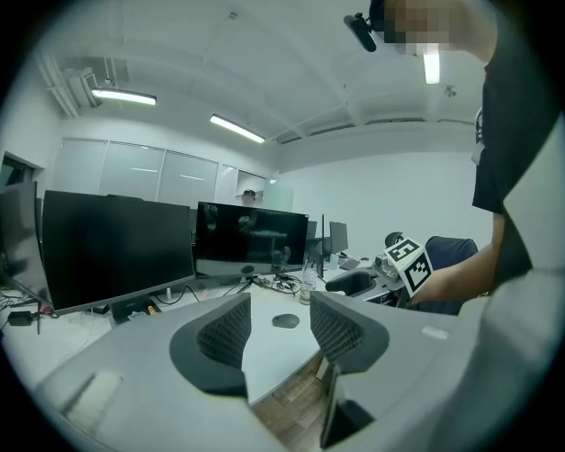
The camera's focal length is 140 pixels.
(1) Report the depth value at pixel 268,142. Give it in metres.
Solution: 3.72 m
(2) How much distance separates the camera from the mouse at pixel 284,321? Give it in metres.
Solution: 0.48 m
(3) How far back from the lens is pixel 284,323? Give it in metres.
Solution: 0.47 m
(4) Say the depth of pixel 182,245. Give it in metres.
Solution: 0.49 m
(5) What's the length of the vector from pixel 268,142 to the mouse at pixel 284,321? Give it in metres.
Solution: 4.38 m
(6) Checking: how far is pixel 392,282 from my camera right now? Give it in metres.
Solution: 0.19 m
